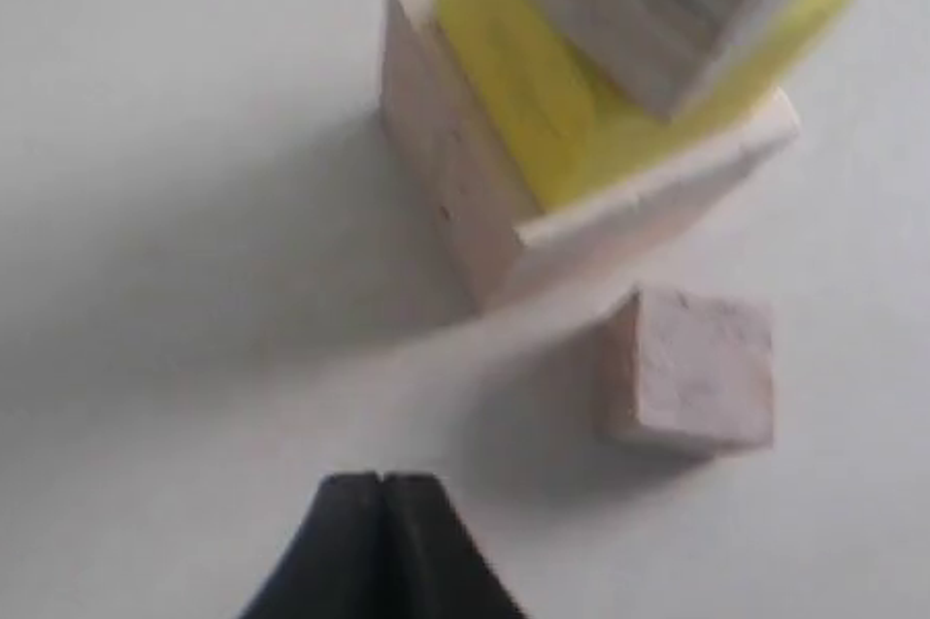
- object width the smallest cube at (687, 357): 4.7 cm.
- the yellow cube at (574, 135) distance from viewpoint: 21.3 cm.
- 3D distance between the smallest cube at (687, 357) and the yellow cube at (574, 135): 9.4 cm.
- the smallest cube at (687, 357) z-depth: 27.9 cm.
